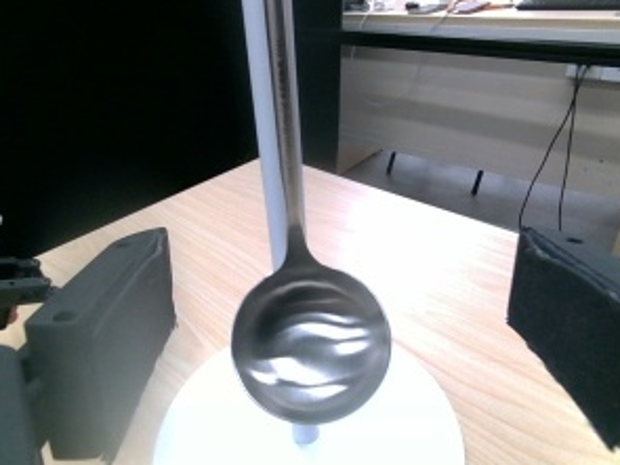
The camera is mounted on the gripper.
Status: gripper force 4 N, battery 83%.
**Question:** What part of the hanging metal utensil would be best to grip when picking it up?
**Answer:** Its long, straight handle

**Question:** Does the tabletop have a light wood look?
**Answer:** Yes, it does.

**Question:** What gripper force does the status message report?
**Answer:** The reported gripper force is 4 N.

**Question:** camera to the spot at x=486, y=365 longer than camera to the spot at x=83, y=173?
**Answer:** No.

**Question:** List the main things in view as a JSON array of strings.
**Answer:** ["metal ladle", "white pole", "round white base", "wooden table", "black gripper fingers", "dark cables", "desk in the background"]

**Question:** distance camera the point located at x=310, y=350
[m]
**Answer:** 0.197 m, roughly.

